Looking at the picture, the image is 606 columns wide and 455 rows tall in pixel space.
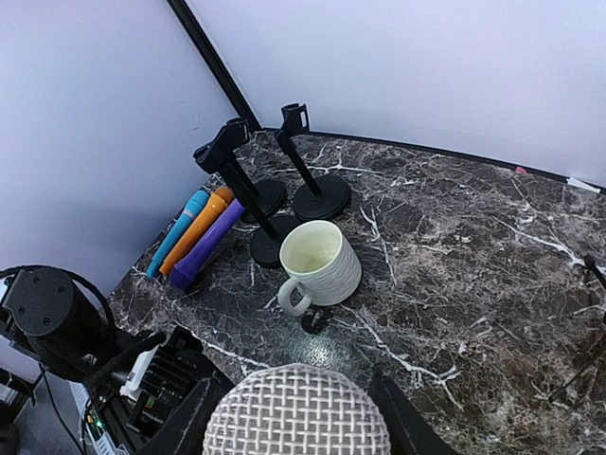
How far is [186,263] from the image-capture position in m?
0.592

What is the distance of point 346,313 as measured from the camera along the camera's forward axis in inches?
17.43

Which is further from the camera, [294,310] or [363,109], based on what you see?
[363,109]

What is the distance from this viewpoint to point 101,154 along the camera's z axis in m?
0.668

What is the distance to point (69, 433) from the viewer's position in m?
0.476

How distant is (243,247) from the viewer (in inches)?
24.17

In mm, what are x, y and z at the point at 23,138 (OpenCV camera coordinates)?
(-594, -196, 520)

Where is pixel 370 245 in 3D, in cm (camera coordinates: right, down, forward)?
(11.9, 2.6, 49.9)

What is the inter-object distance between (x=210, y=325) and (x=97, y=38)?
68.3cm

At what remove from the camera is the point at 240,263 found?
0.593 metres

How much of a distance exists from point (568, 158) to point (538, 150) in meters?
0.057

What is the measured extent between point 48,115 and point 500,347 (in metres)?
0.916

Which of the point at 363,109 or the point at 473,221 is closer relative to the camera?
the point at 473,221

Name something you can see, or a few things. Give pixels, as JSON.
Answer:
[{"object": "white mug", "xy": [322, 261]}]

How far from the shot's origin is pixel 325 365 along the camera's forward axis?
0.405 m

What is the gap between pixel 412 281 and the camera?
1.409 feet

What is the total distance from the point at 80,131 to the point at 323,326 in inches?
26.29

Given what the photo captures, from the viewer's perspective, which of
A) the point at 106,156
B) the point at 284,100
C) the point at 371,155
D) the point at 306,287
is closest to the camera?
the point at 306,287
